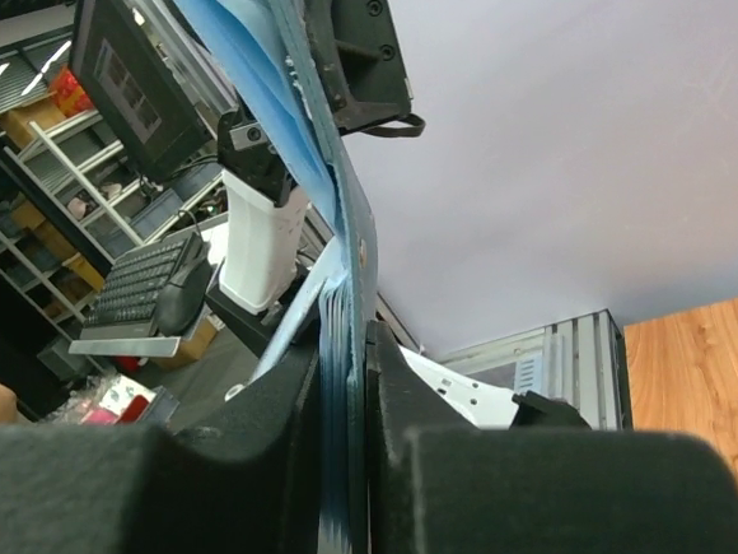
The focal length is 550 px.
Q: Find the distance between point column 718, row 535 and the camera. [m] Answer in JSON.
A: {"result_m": 0.030}
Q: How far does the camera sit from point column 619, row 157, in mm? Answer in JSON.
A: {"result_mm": 621}
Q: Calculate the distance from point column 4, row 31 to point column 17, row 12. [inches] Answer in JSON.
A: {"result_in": 7.6}
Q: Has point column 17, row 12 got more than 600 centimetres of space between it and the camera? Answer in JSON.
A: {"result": false}
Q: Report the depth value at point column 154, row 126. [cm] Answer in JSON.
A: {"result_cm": 66.7}
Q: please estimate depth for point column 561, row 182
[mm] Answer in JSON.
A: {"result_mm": 660}
